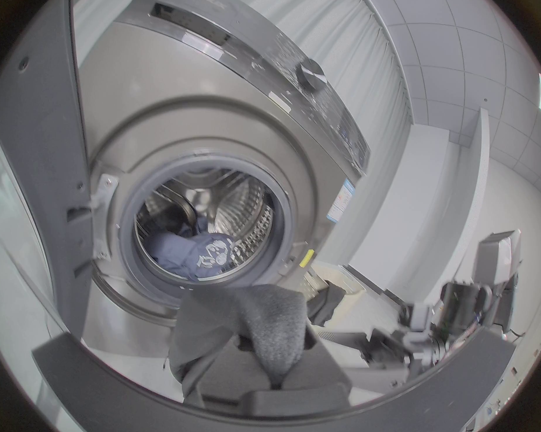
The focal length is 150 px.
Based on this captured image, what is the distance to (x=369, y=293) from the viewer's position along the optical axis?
5.587 ft

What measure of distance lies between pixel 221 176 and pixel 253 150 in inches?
11.79

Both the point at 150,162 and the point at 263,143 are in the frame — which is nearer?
the point at 150,162

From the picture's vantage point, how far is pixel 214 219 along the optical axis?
1.765 feet

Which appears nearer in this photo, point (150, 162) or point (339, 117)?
point (150, 162)

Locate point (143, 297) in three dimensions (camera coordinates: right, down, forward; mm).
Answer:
(-242, 157, 215)

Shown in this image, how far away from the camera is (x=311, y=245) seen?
39.9 centimetres

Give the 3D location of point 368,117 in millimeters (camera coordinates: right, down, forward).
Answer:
(955, -951, 1138)

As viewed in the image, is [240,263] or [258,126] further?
[240,263]

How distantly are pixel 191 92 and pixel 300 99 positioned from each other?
0.16 meters

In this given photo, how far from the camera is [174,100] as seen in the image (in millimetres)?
136

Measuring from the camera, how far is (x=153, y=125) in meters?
0.14

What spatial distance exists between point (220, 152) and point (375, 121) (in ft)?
5.86

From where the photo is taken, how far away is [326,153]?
0.28 metres

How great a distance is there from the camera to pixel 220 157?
0.20 metres

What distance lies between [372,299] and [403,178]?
1.90m

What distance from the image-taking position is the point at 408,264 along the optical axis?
1697mm

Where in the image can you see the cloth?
(265, 322)
